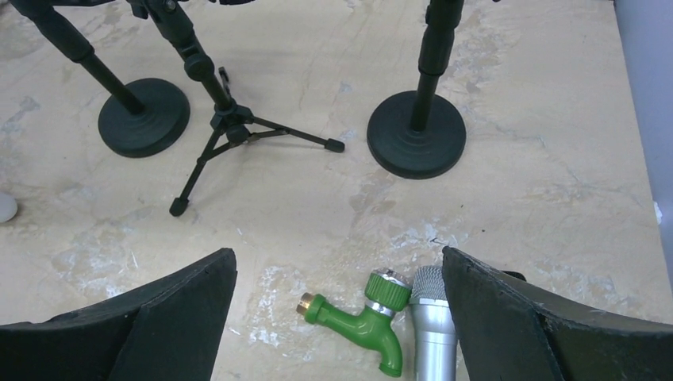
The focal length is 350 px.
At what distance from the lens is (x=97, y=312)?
0.08 metres

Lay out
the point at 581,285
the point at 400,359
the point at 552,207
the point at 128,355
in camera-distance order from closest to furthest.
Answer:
1. the point at 128,355
2. the point at 400,359
3. the point at 581,285
4. the point at 552,207

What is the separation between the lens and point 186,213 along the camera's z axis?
377mm

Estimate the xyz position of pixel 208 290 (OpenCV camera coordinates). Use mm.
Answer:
(-45, 32, 114)

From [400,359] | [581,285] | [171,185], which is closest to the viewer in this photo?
[400,359]

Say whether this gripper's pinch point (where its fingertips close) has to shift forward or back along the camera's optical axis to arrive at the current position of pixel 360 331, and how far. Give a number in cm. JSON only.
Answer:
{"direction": "forward", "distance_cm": 15.3}

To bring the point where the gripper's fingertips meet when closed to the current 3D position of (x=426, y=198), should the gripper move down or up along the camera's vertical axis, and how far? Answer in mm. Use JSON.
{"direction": "up", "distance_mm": 23}

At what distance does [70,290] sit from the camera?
0.35m

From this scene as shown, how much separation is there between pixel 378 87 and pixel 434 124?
91 mm

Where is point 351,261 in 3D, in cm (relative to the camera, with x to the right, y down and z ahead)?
(0.8, 6.6, 34.6)

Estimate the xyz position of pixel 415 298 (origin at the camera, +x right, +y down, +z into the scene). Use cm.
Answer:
(6.2, 8.8, 29.5)

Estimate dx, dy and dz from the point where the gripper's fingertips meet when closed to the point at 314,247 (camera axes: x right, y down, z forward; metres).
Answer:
(-0.027, 0.027, 0.206)

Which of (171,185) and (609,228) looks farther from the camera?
(171,185)

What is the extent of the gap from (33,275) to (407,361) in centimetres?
39.5

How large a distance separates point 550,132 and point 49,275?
56.8 centimetres

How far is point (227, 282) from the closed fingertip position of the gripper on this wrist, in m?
0.05

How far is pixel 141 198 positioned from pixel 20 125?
0.21m

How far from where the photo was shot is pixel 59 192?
39.8 cm

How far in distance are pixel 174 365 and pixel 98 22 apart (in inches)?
23.62

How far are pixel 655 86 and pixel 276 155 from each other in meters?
0.45

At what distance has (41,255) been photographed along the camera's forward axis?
0.37 metres

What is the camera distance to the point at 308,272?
34.4 cm

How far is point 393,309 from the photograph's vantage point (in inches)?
11.76

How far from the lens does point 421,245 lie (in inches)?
13.69

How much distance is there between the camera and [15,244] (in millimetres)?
376

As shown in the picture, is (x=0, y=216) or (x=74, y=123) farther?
(x=74, y=123)
